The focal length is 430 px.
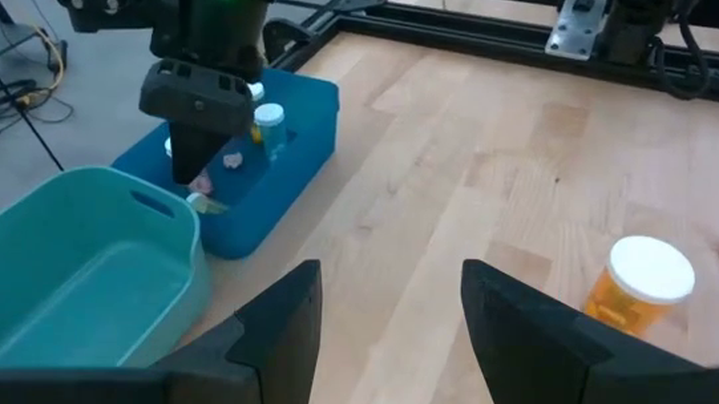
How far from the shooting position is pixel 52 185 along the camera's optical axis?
31.4 cm

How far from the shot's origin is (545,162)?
0.41 m

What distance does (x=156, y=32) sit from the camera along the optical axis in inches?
9.87

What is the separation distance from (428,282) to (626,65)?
0.37 m

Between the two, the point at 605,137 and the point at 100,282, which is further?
the point at 605,137

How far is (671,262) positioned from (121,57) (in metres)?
2.71

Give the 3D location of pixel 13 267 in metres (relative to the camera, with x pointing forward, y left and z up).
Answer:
(0.304, 0.250, -0.048)

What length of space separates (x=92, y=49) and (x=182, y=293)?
2759 millimetres

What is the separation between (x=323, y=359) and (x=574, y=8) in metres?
0.56

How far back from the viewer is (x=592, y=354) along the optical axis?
6.1 cm

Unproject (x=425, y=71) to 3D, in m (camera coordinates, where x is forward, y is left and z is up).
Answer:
(0.537, -0.082, 0.163)

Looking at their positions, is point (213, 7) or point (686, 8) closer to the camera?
point (213, 7)

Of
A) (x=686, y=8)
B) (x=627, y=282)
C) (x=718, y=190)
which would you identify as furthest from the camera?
(x=686, y=8)

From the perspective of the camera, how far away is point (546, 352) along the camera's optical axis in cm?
6.8

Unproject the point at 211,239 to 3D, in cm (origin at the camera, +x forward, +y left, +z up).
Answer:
(32.8, 11.3, -2.9)

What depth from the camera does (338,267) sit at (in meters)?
0.34

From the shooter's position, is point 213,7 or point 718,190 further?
point 718,190

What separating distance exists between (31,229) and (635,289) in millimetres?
405

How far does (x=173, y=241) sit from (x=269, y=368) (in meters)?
0.30

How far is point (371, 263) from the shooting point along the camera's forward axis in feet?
1.13

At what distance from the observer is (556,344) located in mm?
65

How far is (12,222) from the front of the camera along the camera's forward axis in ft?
0.98

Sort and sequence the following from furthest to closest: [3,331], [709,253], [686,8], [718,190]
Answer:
[686,8]
[718,190]
[709,253]
[3,331]
